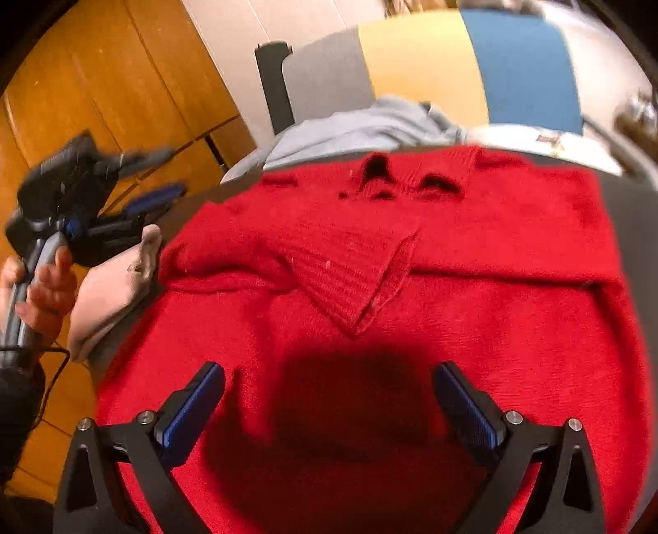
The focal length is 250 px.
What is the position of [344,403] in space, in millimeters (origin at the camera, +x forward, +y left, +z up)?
(125, -9, -61)

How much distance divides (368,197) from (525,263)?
0.147 metres

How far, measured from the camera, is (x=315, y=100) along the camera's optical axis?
0.800 m

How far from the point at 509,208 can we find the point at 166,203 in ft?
0.921

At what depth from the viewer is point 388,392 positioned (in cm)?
12.2

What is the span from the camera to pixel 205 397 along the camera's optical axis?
0.090 metres

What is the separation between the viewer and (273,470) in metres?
0.112

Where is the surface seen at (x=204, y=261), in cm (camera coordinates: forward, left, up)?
(21.9, 11.6, 2.5)

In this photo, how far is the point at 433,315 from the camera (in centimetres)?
13.8

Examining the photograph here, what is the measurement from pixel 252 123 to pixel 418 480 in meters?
1.652

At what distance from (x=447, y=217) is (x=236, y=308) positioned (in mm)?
187

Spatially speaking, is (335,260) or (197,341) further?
(197,341)

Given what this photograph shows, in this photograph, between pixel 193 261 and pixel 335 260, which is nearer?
pixel 335 260

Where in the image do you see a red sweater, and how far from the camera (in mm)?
(370, 329), 147 mm

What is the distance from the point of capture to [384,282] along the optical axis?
0.151m

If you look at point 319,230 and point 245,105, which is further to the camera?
point 245,105

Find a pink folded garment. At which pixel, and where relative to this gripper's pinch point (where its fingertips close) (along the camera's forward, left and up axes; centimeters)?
(111, 296), offset (17.5, 35.4, 2.4)

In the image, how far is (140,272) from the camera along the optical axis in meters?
0.314

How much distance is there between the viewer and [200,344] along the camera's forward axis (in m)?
0.196
